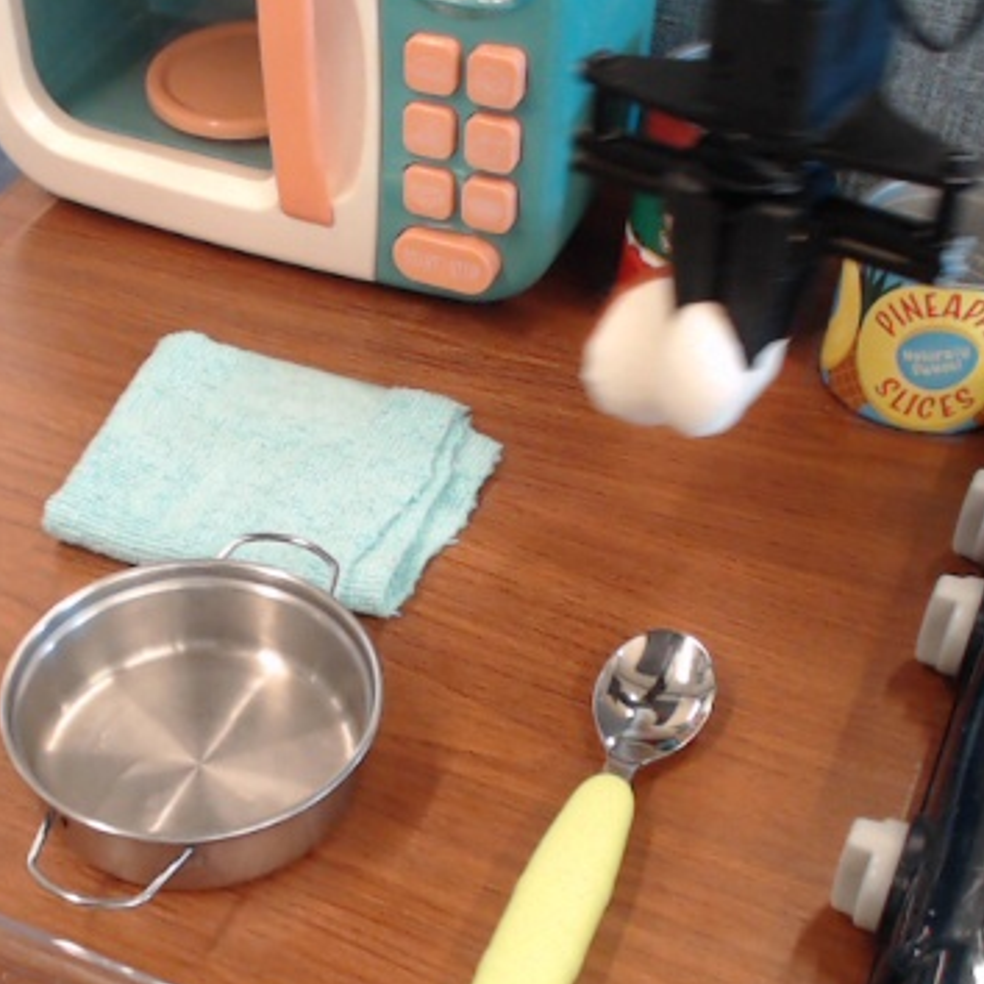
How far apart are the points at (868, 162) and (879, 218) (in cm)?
2.0
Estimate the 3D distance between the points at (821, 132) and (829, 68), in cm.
1.7
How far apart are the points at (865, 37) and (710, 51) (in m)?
0.037
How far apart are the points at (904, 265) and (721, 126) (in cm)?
5.5
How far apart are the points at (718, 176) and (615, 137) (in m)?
0.031
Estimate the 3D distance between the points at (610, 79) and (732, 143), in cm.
3.9
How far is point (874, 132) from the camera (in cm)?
39.7
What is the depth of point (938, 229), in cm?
39.2
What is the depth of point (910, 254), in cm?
39.8
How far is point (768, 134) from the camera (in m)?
0.395
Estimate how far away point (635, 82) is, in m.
0.418
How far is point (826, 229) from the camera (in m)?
0.408
